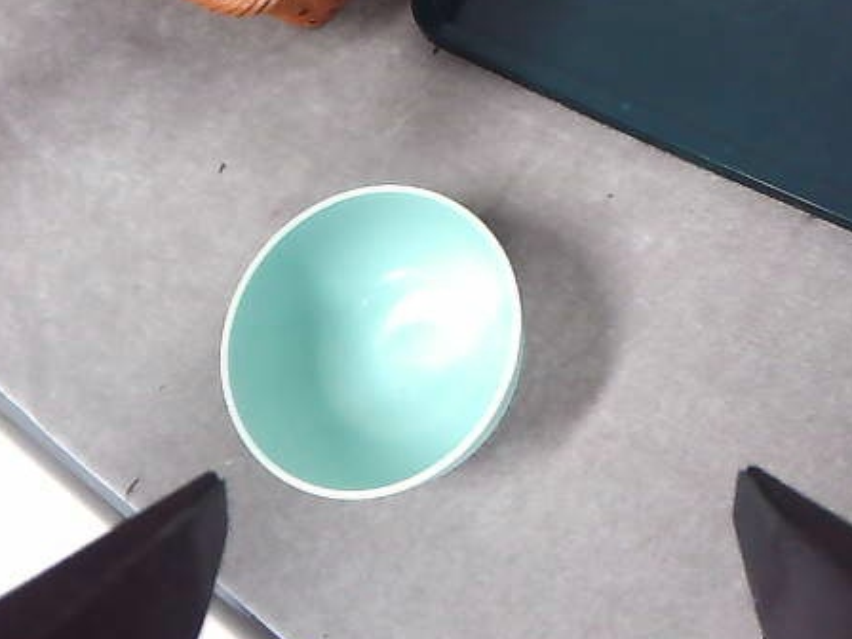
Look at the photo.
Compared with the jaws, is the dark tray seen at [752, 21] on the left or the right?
right
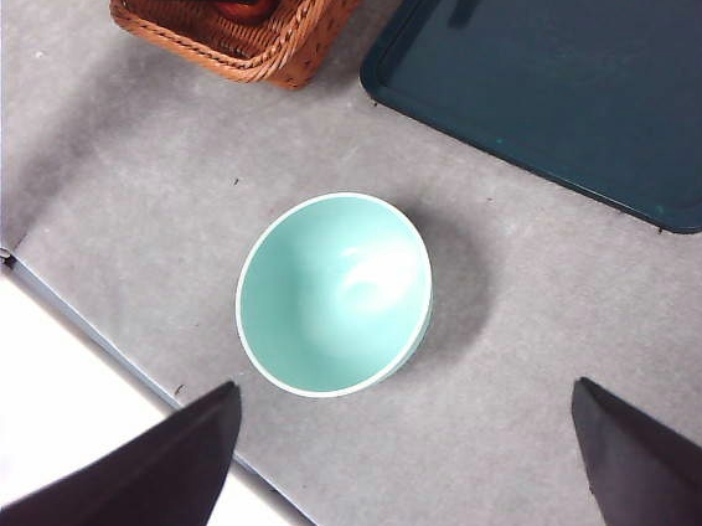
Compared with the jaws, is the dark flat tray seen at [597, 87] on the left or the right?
right
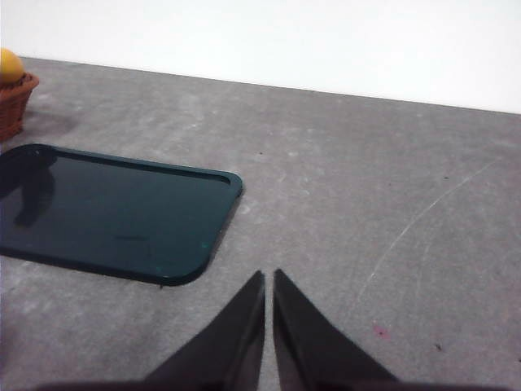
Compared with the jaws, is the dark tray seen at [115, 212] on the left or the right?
left
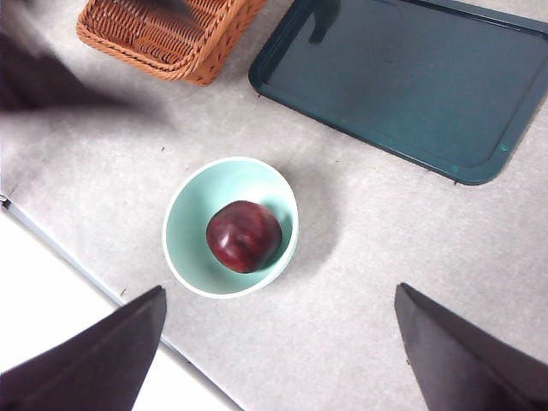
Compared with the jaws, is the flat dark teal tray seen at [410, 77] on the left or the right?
right
